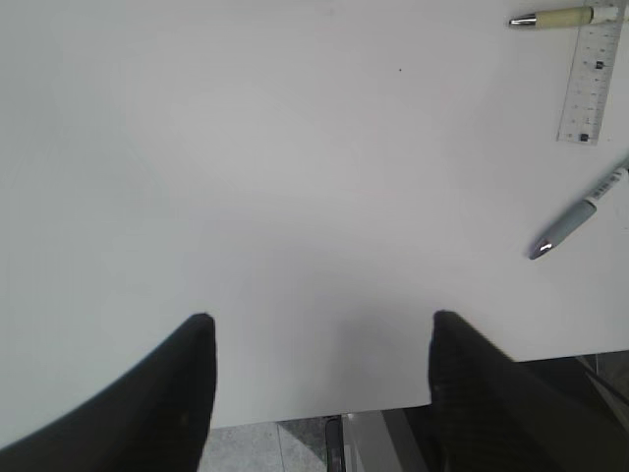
Question: Looking at this image, which object is farther from the gripper's fingertips: the ruler located at 597,39 or the grey pen located at 582,210?
Answer: ruler

Question: In camera-relative terms, what left/right, up/down and forward/back movement carries the grey pen located at 582,210 to the position of the beige pen located at 562,20? (Unit: millimetres)
Answer: left 16 / up 132 / back 4

